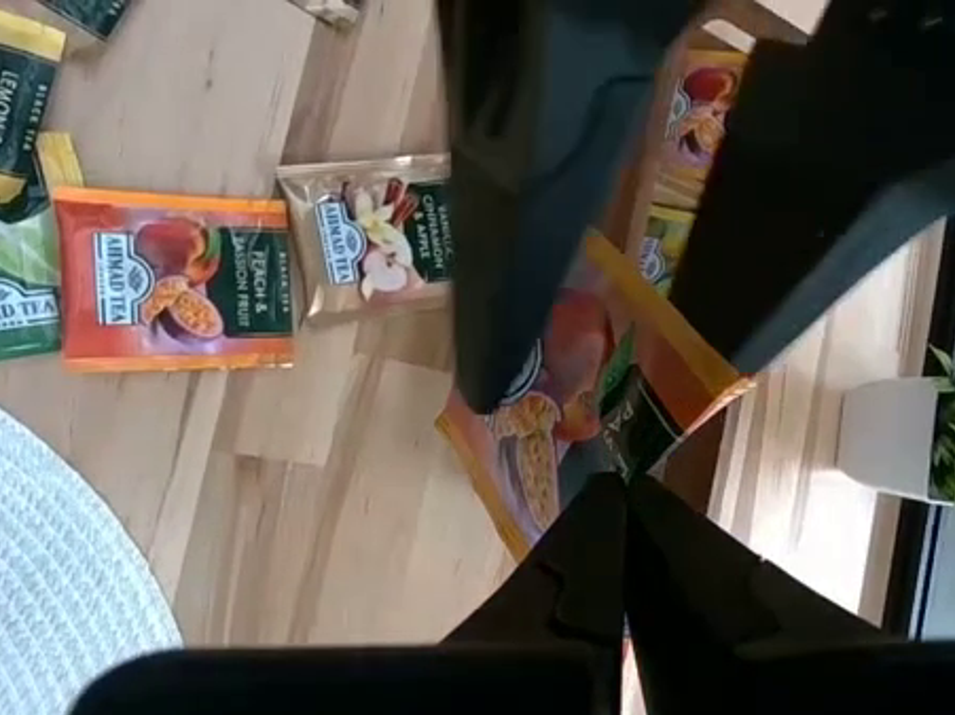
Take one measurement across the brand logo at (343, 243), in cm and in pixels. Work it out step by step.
Real size ≈ 3.3 cm
Opposite edges: (336, 201), (351, 282)
Apparent size = √((351 − 336)² + (282 − 201)²) = 82 px
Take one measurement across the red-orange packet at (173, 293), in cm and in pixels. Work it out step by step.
Real size ≈ 6.4 cm
Opposite edges: (171, 194), (175, 368)
Apparent size = √((175 − 171)² + (368 − 194)²) = 174 px
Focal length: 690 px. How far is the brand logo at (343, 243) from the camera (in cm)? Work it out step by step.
Distance = focal length × real size ÷ apparent size = 690 × 3.3 ÷ 82 = 27.8 cm
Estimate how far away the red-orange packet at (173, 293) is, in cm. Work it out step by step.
Distance = focal length × real size ÷ apparent size = 690 × 6.4 ÷ 174 = 25.4 cm
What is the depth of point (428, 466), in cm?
30.2
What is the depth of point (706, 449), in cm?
32.2
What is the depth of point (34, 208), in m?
0.23
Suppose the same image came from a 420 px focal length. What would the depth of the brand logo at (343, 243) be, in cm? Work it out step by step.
Distance = focal length × real size ÷ apparent size = 420 × 3.3 ÷ 82 = 16.9 cm
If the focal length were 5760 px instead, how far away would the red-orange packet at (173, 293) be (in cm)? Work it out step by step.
Distance = focal length × real size ÷ apparent size = 5760 × 6.4 ÷ 174 = 211.9 cm
